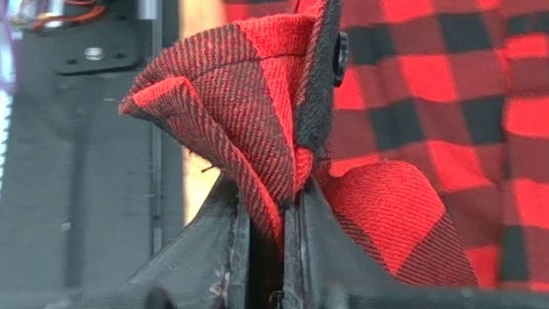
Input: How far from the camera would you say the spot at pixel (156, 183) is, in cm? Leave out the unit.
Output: 47.7
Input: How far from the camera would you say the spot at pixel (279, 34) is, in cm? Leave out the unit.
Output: 12.6
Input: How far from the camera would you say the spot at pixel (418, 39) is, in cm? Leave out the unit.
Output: 51.4
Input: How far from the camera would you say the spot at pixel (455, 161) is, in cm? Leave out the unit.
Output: 46.0
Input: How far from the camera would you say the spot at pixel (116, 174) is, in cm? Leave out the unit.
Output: 48.1
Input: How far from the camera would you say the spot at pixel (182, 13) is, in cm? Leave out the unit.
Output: 55.0
